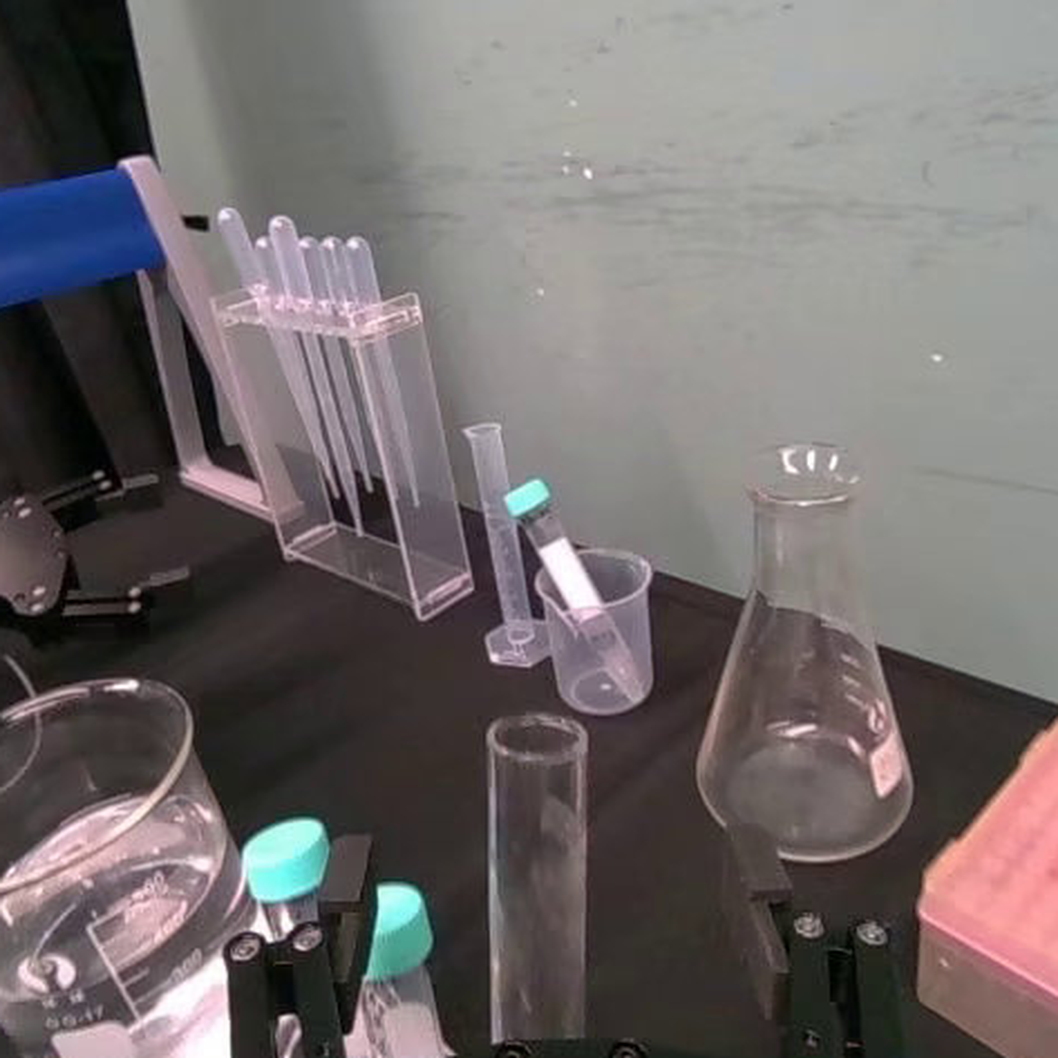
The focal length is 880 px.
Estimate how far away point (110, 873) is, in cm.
25.2
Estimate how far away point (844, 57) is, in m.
0.585
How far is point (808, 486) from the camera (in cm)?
29.6
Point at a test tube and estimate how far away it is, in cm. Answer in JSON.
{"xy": [537, 750], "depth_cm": 15.8}
